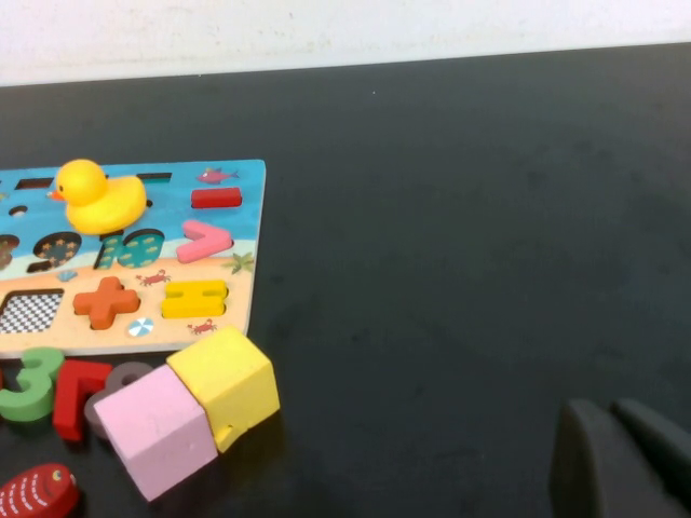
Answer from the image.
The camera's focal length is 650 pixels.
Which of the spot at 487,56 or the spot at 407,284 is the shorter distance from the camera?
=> The spot at 407,284.
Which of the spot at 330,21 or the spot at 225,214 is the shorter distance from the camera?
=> The spot at 225,214.
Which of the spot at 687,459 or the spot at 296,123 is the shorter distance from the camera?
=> The spot at 687,459.
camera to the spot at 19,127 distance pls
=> 56.0 cm.
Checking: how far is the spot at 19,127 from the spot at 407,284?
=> 37.4 cm.
